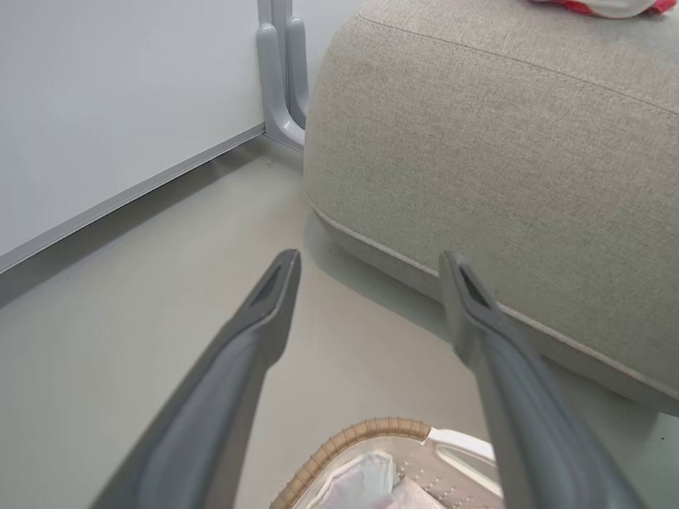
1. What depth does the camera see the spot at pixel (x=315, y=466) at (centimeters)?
21.4
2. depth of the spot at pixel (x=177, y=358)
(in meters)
0.403
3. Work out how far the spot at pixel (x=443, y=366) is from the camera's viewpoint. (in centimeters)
42.0
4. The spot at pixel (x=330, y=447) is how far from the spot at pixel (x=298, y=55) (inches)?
24.4
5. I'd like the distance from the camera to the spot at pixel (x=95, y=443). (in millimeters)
339
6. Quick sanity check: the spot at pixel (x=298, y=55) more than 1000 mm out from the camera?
nope
